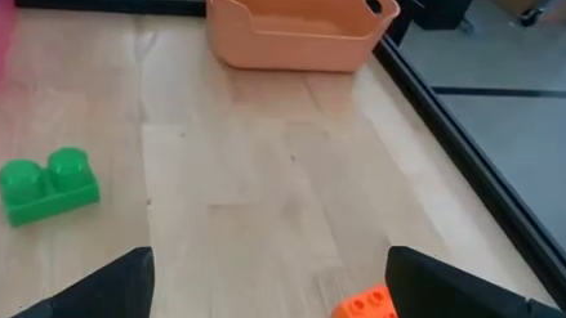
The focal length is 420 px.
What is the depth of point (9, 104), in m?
0.362
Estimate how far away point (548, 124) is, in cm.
207.0
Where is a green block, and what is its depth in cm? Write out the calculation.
Pixel: (40, 191)
Edge pixels: (2, 196), (91, 170)
Apparent span = sqrt((91 - 2)^2 + (196 - 170)^2) = 93 px
Actual span ≈ 5.8 cm
Depth = focal length * actual span / apparent span = 420 * 5.8 / 93 = 26.2 cm
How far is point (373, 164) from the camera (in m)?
0.384
